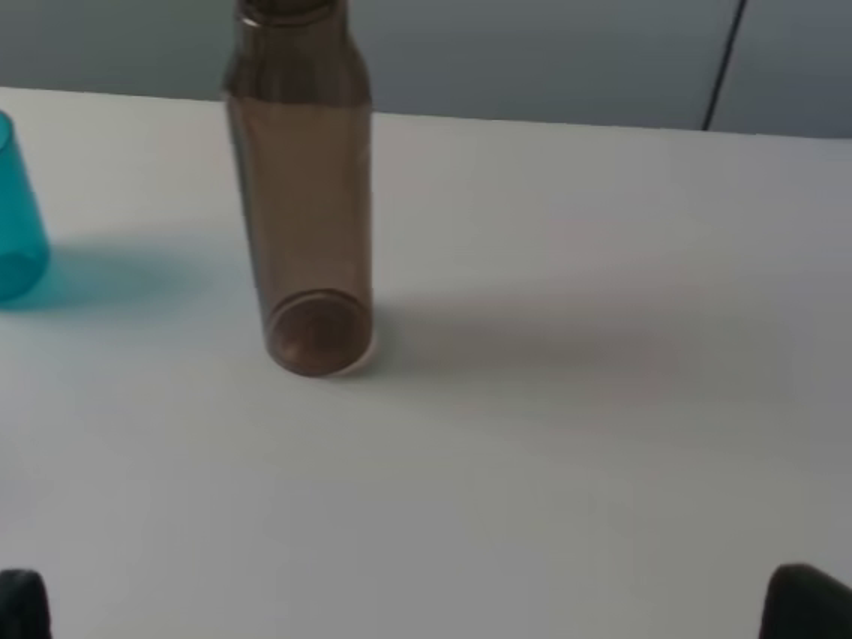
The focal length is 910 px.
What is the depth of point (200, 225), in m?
0.576
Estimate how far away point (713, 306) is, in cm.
52.2
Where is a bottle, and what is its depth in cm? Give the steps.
Pixel: (300, 210)
Edge pixels: (241, 189), (370, 188)
Size in the image = sqrt((370 - 241)^2 + (189 - 188)^2) = 129 px
Actual size: about 5.8 cm
Distance = focal length * actual size / size in the image = 910 * 5.8 / 129 = 40.9 cm
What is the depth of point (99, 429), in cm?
47.1
